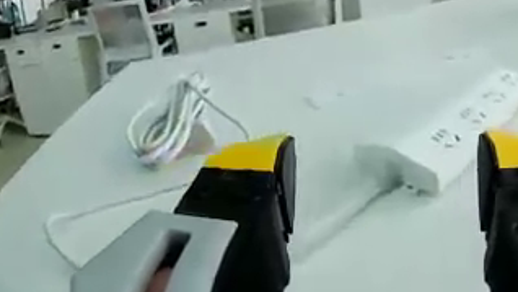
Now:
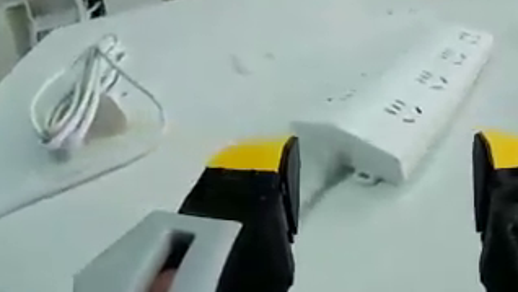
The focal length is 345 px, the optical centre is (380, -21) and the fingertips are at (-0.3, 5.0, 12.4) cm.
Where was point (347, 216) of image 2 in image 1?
[389, 223]
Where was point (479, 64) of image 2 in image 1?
[516, 102]
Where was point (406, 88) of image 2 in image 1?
[450, 120]
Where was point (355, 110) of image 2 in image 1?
[407, 136]
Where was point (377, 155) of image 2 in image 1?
[420, 170]
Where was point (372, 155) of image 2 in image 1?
[416, 171]
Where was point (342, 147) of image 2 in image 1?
[394, 165]
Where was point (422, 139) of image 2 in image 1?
[459, 161]
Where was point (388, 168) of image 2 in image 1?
[428, 182]
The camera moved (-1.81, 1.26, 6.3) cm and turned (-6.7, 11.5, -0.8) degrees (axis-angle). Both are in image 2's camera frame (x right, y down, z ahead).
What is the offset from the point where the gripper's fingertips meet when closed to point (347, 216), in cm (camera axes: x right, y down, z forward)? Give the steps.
Same point in image 1: (389, 223)
Lens distortion: too large to triangulate
Depth ~ 15.9 cm
Right of the camera ~ -1.8 cm
Down from the camera ~ 13.1 cm
From the fingertips = (right, down, depth) - fingertips = (-1.8, 13.1, 15.9) - (-0.3, 5.0, 12.4) = (-1.5, 8.1, 3.5) cm
If I closed now, would that point be between the fingertips? no
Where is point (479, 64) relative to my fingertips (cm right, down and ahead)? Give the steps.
Same point in image 1: (516, 102)
Lens distortion: too large to triangulate
Depth ~ 30.1 cm
Right of the camera ~ 9.1 cm
Down from the camera ~ 7.7 cm
From the fingertips = (right, down, depth) - fingertips = (9.1, 7.7, 30.1) - (-0.3, 5.0, 12.4) = (9.4, 2.7, 17.7) cm
If I closed now, would that point be between the fingertips? no
